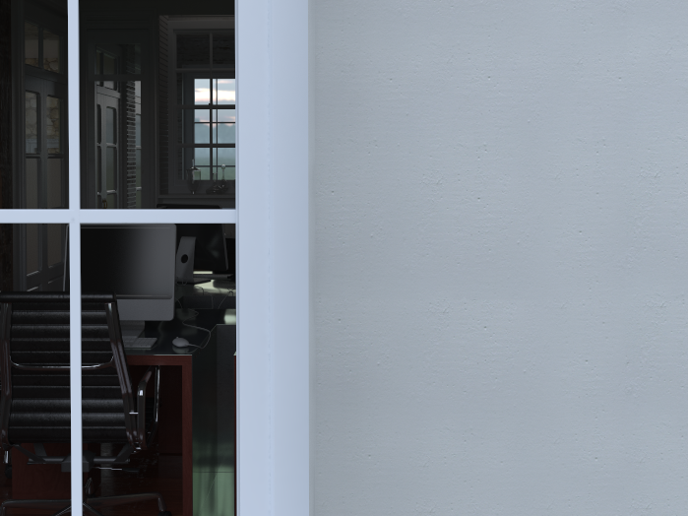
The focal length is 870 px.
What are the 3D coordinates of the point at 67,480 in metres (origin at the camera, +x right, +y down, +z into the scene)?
(-1.21, 0.97, 3.89)

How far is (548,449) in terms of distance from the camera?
157cm

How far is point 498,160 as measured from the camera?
1.51m

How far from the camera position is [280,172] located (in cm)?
138

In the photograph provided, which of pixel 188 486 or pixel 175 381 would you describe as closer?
pixel 188 486

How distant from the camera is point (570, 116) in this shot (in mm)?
1499

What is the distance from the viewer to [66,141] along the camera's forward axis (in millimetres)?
6759

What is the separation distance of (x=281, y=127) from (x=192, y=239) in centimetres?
411

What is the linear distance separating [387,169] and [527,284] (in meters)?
0.31

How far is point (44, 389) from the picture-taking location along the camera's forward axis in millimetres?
3277

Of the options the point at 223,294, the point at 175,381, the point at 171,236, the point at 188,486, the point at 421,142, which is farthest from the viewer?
the point at 223,294

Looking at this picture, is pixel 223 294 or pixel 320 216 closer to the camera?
pixel 320 216

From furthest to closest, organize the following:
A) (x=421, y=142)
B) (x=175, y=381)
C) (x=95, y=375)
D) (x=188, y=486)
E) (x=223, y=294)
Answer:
(x=223, y=294), (x=175, y=381), (x=188, y=486), (x=95, y=375), (x=421, y=142)

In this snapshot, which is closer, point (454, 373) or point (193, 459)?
point (454, 373)

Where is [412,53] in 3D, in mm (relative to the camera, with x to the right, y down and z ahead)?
(120, -354, 1489)

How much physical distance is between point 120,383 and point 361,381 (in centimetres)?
192

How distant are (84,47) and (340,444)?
604cm

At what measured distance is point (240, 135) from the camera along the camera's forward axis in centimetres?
139

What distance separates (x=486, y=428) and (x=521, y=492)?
13 centimetres

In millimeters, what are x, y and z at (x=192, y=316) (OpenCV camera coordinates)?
(-736, 282, 4252)

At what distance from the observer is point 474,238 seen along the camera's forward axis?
1525 millimetres

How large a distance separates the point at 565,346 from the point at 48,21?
18.6 feet

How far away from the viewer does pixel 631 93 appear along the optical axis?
1495 mm
